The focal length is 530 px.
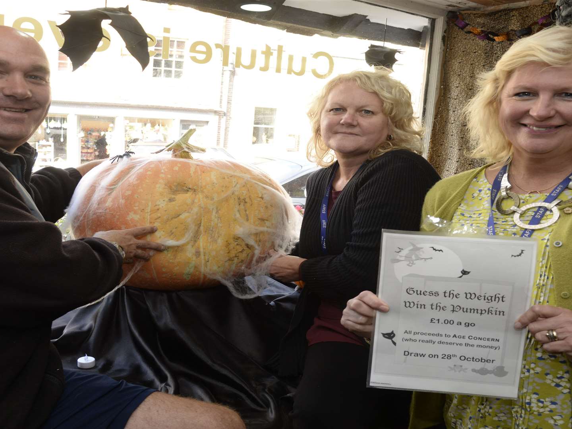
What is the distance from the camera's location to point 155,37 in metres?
2.15

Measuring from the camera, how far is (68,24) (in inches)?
67.4

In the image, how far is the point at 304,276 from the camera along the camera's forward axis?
1635 mm

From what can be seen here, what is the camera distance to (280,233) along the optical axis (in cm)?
167

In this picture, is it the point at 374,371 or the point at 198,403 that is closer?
the point at 374,371

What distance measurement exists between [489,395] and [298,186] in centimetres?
161

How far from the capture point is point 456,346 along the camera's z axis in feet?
3.61

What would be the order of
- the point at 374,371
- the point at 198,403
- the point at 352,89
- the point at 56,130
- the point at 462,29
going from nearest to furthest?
the point at 374,371 < the point at 198,403 < the point at 352,89 < the point at 56,130 < the point at 462,29

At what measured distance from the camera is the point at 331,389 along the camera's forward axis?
59.6 inches

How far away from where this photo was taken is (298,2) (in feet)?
7.82

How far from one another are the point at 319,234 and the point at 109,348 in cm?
74

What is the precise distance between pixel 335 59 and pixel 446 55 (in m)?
0.59

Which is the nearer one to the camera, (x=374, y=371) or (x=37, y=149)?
(x=374, y=371)

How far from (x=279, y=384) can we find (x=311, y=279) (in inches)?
13.0

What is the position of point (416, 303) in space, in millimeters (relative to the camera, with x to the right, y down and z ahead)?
(269, 183, 1100)

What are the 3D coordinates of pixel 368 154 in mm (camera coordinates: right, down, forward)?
(278, -202, 1788)

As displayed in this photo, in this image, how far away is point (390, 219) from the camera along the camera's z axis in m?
1.54

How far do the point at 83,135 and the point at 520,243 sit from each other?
1759 mm

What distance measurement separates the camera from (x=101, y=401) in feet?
4.33

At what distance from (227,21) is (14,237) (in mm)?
1496

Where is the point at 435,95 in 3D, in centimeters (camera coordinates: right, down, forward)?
(77, -61, 275)

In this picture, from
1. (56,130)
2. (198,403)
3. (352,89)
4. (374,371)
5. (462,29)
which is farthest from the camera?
(462,29)

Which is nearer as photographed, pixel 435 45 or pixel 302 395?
pixel 302 395
